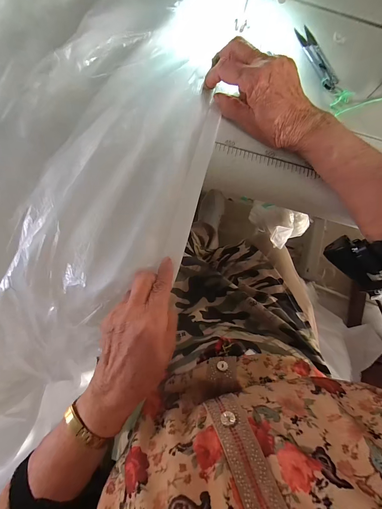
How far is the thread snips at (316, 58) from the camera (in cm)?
31.9
